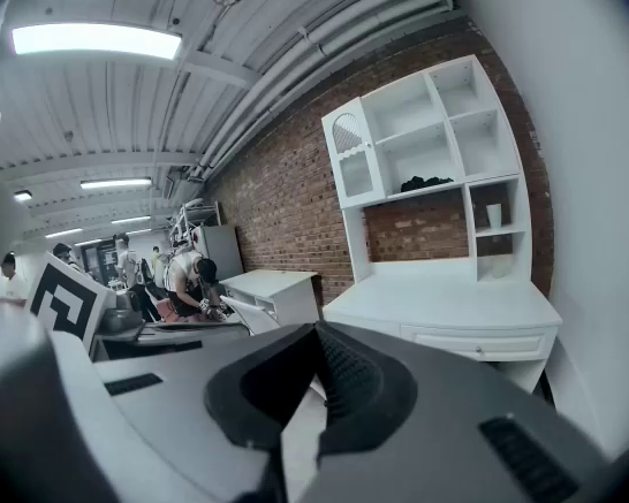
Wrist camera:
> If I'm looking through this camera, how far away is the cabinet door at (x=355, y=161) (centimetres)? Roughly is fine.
94cm.
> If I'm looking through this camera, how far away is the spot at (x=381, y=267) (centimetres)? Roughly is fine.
124cm.
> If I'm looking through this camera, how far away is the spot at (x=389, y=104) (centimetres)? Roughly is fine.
84cm.
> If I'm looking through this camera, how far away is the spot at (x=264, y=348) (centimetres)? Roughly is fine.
8cm.
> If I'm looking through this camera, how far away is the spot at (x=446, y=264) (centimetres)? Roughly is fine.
95cm.
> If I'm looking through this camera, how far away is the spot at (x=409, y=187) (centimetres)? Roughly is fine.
94cm.
